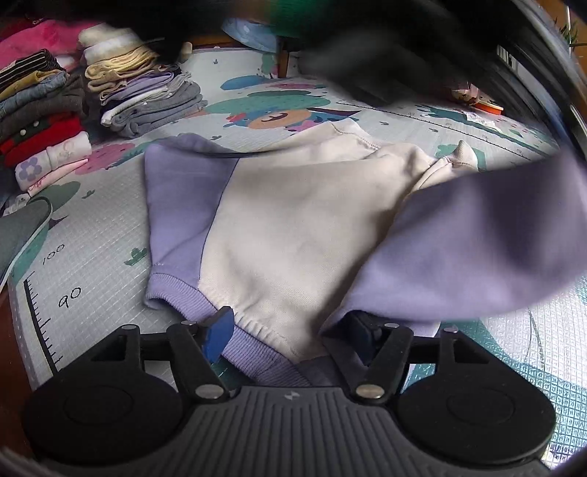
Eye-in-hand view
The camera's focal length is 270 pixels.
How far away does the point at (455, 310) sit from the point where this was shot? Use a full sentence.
From the lens, the point at (455, 310) is about 5.1 inches away.
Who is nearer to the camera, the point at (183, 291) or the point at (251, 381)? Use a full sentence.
Of the point at (183, 291) and the point at (251, 381), the shallower in depth is the point at (251, 381).
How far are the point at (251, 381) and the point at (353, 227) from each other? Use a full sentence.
Going straight from the point at (251, 381) to the point at (353, 227) covers 5.5 inches.
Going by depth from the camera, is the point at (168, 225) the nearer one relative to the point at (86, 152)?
yes
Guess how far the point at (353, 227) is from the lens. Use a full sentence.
The distance between the camera and the point at (353, 227) comes out to 8.5 inches.
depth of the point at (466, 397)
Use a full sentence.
The depth of the point at (466, 397) is 1.8 inches.
